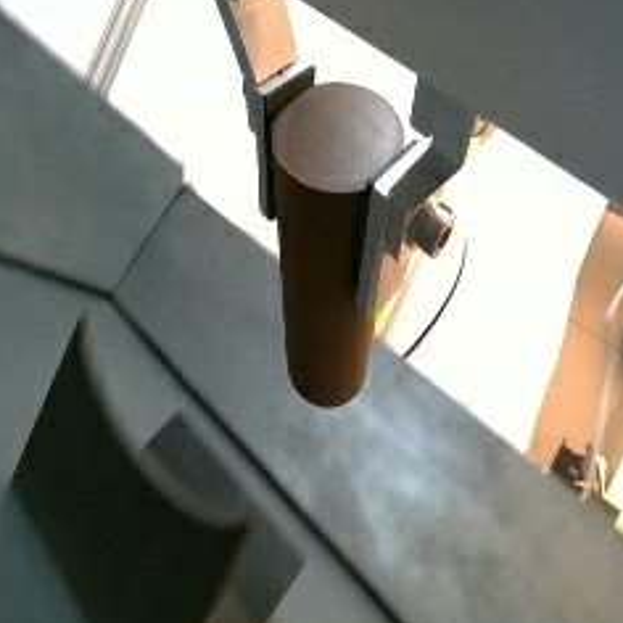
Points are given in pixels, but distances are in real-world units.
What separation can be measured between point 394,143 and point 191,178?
716mm

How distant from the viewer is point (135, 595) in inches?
6.42

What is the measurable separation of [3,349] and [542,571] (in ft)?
1.505

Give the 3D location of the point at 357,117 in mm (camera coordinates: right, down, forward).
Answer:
(14, -45, 129)

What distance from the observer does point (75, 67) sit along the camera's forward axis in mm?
901

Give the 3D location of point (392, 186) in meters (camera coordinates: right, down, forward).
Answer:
(0.020, -0.024, 0.106)

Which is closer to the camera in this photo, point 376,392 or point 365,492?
point 365,492

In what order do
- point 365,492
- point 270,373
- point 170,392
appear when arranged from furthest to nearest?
point 270,373, point 170,392, point 365,492

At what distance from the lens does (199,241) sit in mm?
589

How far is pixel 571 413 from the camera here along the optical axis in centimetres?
449.0

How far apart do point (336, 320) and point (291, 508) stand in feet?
0.920

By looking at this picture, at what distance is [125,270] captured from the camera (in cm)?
53.9

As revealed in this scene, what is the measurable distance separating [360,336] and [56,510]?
0.155 metres

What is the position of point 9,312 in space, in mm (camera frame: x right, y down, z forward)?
(-250, 1, 332)

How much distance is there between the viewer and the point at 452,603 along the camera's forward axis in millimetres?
341

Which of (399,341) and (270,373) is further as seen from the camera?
(399,341)

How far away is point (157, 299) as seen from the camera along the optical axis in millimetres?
512

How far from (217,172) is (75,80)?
0.283 m

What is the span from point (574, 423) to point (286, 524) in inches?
198.13

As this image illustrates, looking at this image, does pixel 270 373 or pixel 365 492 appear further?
pixel 270 373

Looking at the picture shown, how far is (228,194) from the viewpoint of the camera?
74.4cm

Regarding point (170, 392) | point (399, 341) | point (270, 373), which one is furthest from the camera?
point (399, 341)

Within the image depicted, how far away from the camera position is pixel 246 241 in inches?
23.70
